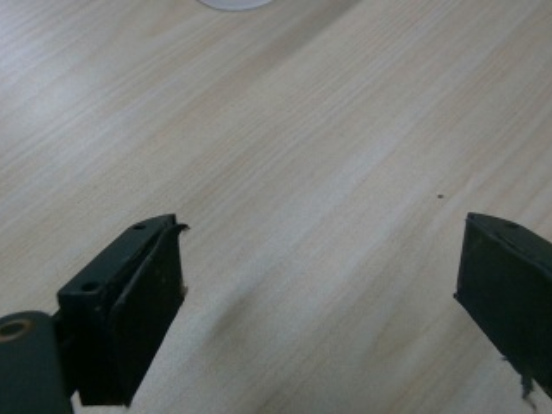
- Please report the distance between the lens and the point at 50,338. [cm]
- 5.8 centimeters
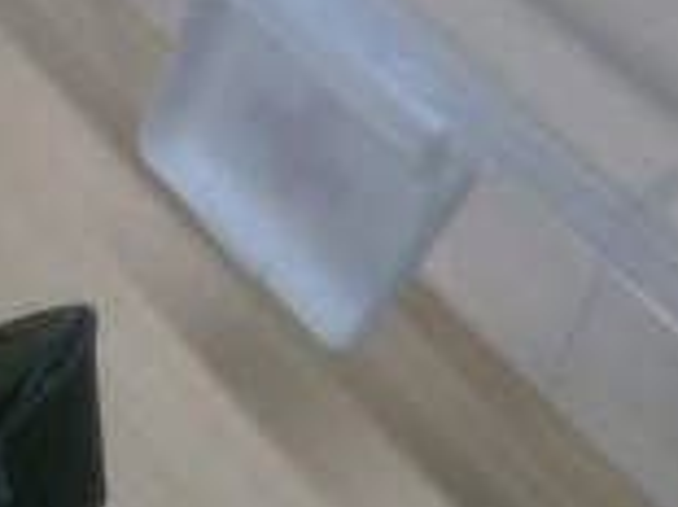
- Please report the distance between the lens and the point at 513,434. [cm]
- 23.3 centimeters
